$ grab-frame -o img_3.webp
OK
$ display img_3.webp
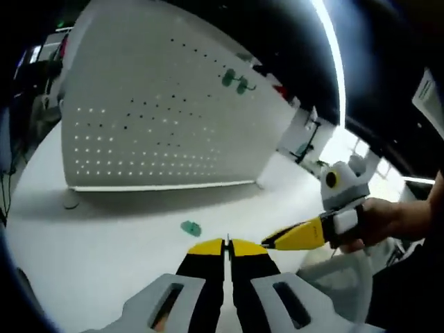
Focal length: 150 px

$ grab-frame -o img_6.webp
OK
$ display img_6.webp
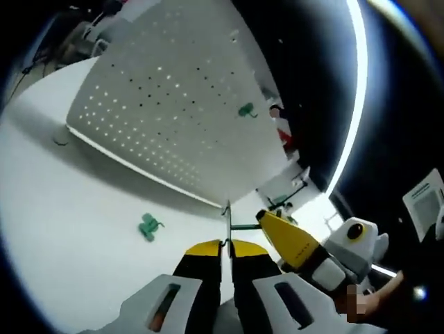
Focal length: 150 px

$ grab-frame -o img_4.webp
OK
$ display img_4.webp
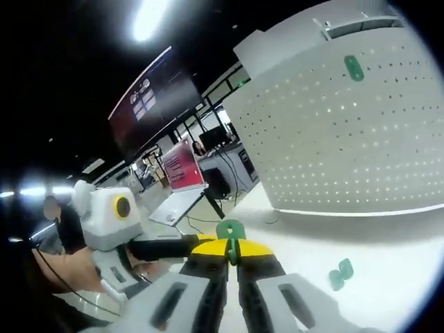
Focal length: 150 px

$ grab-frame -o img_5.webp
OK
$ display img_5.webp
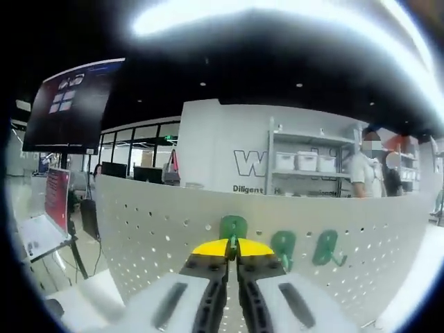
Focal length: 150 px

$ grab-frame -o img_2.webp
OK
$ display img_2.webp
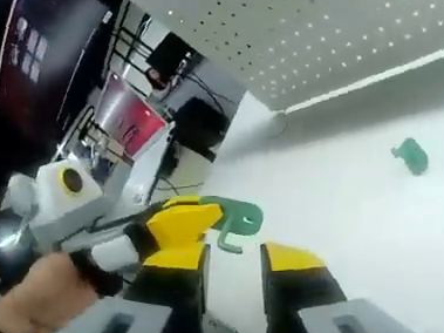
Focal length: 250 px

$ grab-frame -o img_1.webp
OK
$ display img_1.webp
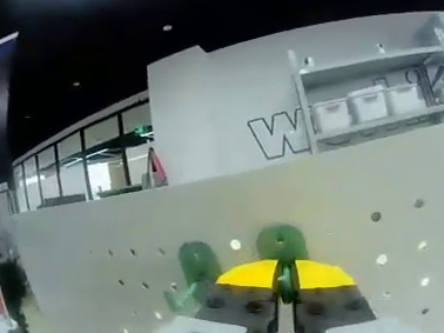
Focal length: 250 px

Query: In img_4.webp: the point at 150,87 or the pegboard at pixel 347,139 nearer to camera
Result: the pegboard at pixel 347,139
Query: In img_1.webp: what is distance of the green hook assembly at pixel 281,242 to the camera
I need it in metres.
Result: 0.123 m
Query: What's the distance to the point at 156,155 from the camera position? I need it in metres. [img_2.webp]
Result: 0.700 m
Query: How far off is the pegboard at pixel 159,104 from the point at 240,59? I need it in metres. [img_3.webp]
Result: 0.211 m
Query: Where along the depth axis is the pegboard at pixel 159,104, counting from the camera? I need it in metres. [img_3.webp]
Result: 0.242 m
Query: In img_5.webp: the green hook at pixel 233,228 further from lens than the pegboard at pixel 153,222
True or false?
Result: false
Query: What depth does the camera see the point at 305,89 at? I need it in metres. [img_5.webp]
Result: 2.042 m
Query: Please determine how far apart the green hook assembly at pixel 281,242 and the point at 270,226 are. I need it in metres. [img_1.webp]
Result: 0.010 m
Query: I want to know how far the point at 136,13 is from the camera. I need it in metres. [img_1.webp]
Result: 2.023 m
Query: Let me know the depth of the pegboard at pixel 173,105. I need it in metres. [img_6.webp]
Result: 0.269 m
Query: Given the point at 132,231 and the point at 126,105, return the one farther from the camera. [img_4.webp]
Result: the point at 126,105
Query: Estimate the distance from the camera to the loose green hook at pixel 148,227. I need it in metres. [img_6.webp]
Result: 0.268 m
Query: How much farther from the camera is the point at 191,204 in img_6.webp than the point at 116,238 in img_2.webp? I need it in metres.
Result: 0.330 m
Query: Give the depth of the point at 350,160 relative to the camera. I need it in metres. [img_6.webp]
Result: 2.509 m
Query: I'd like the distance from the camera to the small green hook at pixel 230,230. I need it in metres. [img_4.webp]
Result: 0.129 m
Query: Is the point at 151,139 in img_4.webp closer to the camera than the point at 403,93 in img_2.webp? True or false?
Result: false
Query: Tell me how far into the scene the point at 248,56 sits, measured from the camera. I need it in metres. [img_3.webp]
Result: 2.411 m
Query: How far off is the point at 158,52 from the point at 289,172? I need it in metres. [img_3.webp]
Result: 1.269 m
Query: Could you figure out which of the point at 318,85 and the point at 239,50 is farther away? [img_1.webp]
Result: the point at 239,50
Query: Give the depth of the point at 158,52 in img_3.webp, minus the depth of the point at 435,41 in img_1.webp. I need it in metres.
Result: -1.643 m
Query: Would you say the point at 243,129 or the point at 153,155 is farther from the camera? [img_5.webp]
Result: the point at 153,155
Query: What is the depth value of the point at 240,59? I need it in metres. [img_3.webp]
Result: 0.273 m
